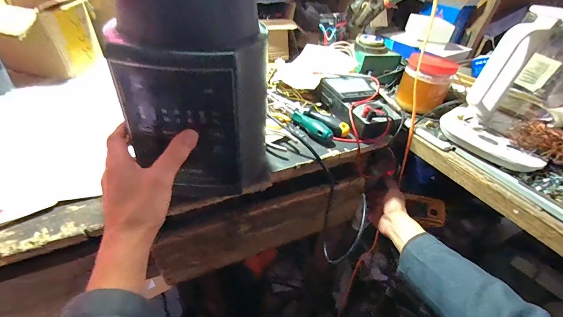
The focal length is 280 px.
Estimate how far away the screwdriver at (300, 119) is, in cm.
54.1
